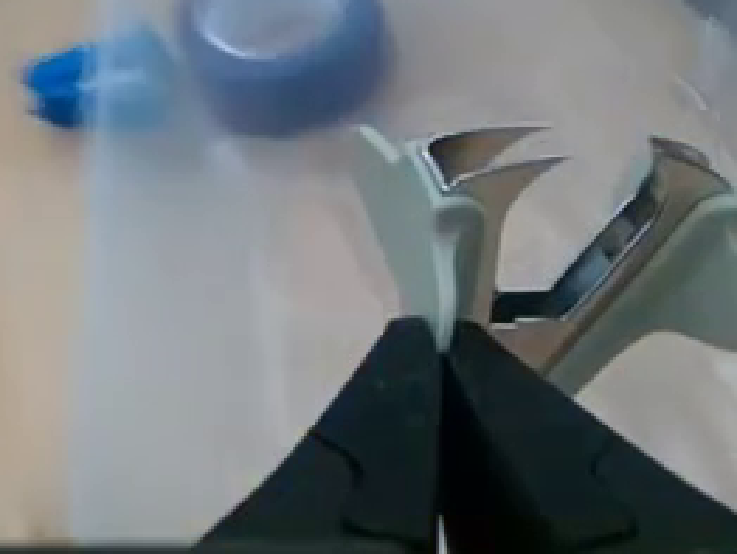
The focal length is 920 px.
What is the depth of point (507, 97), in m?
0.253
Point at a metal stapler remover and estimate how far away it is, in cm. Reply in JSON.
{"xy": [662, 277], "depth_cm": 12.7}
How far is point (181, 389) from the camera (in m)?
0.220
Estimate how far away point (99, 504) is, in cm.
20.7
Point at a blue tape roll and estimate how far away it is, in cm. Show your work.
Location: (282, 12)
Endpoints: (187, 62), (382, 7)
Span in the image = √((382 - 187)² + (62 - 7)²) = 203 px
True span ≈ 5.8 cm
Distance = focal length · true span / span in the image = 920 · 5.8 / 203 = 26.3 cm
